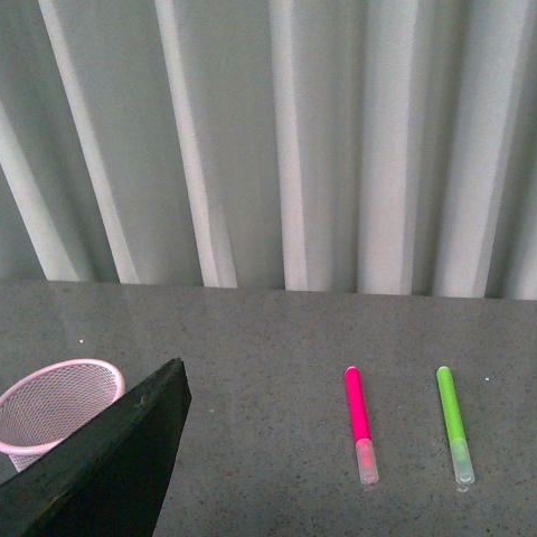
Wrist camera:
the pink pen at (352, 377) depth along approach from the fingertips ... 280 mm
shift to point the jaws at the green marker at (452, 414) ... 112 mm right, then 262 mm down
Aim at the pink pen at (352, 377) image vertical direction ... Down
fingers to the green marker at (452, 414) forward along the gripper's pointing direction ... 227 mm
